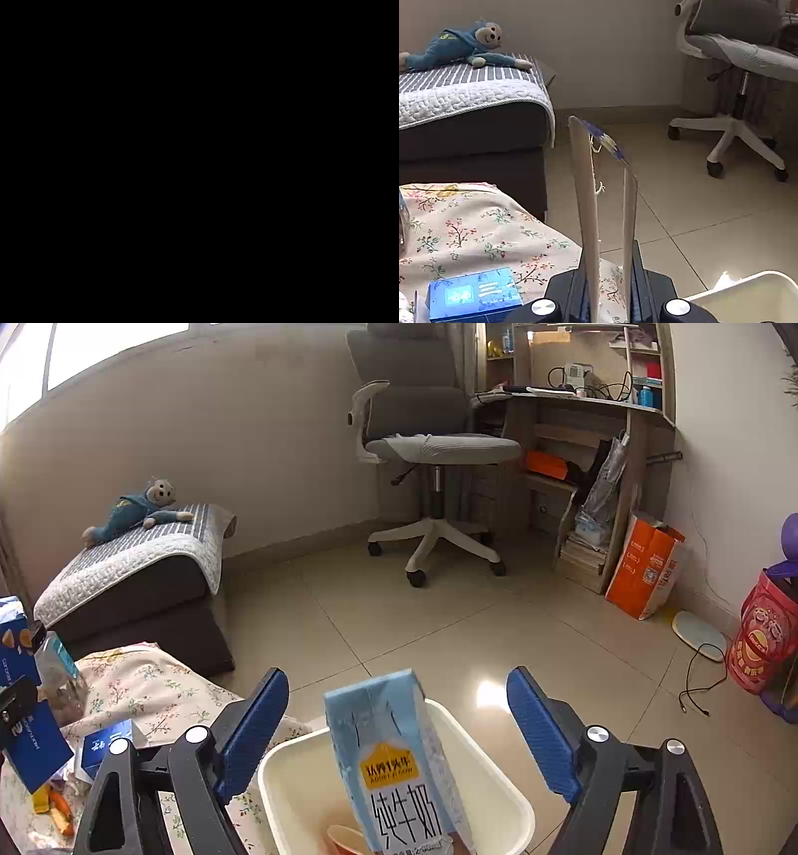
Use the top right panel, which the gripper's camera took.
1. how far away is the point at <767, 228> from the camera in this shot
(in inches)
It's roughly 32.4 in from the lens.
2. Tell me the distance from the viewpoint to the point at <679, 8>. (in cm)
106.8 cm from the camera.
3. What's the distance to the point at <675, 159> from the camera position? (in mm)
Somewhere near 1155 mm.
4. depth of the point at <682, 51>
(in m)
It's 1.149 m away.
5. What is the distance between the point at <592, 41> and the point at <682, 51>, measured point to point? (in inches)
Just about 15.0 in.
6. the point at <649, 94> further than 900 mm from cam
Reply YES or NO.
YES
